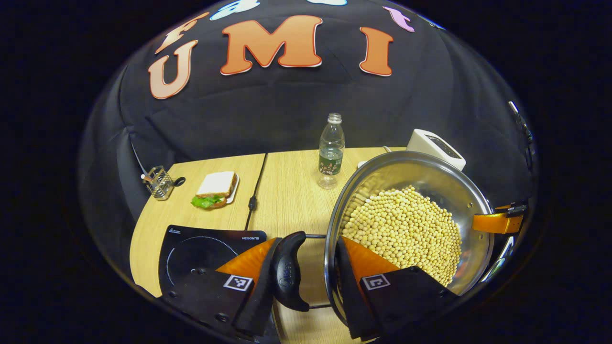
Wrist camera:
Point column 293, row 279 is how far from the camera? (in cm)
8.3 cm from the camera.
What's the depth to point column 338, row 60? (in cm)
38.2 cm, roughly.
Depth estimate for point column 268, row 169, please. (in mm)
The camera is 493 mm from point column 268, row 169.
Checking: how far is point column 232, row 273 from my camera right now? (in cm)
About 6.8 cm.
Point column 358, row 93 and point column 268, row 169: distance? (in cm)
Approximately 47.3 cm.
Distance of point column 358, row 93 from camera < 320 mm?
no
